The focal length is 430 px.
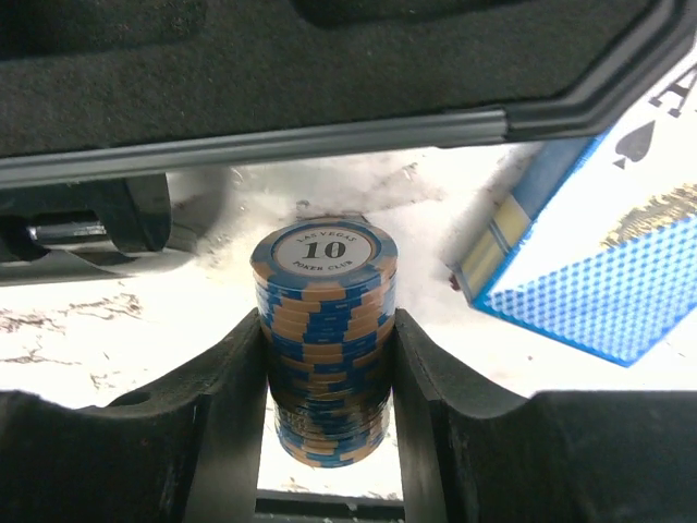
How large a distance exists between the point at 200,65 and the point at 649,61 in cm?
6.5

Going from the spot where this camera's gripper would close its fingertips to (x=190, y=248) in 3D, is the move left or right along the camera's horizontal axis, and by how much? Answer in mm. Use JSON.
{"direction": "left", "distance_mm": 40}

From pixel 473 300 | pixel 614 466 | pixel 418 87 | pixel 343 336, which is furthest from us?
pixel 473 300

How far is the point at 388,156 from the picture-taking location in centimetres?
12.8

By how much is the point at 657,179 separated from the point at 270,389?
4.80 inches

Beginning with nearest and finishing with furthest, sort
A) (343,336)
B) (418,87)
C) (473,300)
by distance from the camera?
(418,87)
(343,336)
(473,300)

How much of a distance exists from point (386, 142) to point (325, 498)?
0.218 m

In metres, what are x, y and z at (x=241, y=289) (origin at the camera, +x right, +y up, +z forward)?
(-0.040, -0.009, 0.154)

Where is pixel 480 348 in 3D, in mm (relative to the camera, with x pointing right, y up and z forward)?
(50, -33, 167)

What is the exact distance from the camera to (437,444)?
0.072 meters

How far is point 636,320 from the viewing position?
0.433 ft

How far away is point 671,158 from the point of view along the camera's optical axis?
0.105 metres

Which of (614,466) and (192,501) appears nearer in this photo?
(614,466)

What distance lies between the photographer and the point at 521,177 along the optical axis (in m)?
0.130

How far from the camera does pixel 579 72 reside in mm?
61

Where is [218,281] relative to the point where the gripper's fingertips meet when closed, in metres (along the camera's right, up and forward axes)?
(-0.042, 0.013, 0.003)

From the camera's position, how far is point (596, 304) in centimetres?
12.9

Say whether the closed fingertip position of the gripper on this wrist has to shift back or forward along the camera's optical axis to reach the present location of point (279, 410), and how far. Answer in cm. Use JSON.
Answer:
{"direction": "back", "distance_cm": 1.9}

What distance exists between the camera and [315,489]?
219mm

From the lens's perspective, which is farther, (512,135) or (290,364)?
(290,364)

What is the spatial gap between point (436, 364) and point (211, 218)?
3.42 inches

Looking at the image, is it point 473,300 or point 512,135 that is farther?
point 473,300

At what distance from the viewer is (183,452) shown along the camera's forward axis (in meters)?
0.069

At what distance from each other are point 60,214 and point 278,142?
48 millimetres

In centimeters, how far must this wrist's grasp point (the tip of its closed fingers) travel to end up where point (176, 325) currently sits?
6.3

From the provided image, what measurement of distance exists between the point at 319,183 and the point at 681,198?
3.90 inches

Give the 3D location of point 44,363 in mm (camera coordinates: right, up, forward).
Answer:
(-127, -41, 174)
